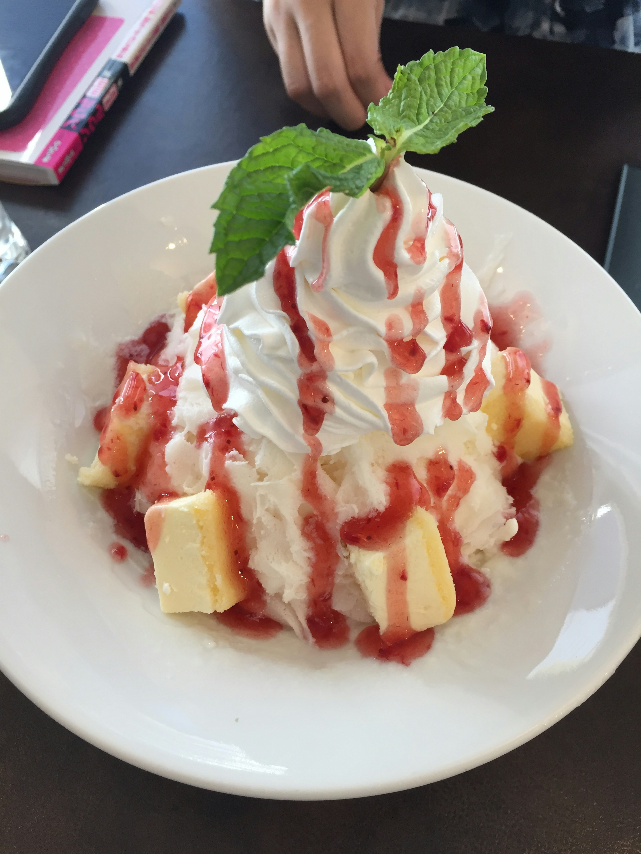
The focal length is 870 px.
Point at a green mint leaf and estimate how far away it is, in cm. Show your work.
Position in the image: (280, 195)
Edge pixels: (217, 256), (343, 137)
Size in the image = √((343 − 217)² + (256 − 137)²) = 173 px
True size ≈ 4.4 cm
Depth = focal length × true size / size in the image = 870 × 4.4 / 173 = 22.1 cm
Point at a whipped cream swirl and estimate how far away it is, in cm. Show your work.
Position in the image: (359, 324)
Edge pixels: (251, 434), (454, 229)
Size in the image = √((454 − 251)² + (434 − 229)²) = 289 px
True size ≈ 8.8 cm
Depth = focal length × true size / size in the image = 870 × 8.8 / 289 = 26.5 cm
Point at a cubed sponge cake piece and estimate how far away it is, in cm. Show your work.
Position in the image: (417, 571)
Edge pixels: (414, 509), (418, 631)
Size in the image = √((418 − 414)² + (631 − 509)²) = 122 px
True size ≈ 3.9 cm
Depth = focal length × true size / size in the image = 870 × 3.9 / 122 = 27.8 cm
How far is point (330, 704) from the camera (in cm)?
26.7
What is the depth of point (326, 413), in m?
0.274
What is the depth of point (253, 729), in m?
0.258
